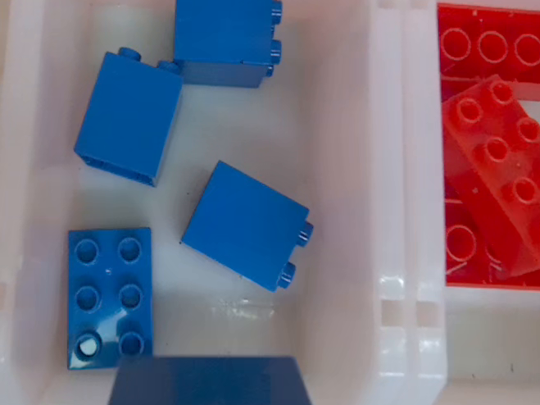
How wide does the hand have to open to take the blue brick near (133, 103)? About 3.2cm.
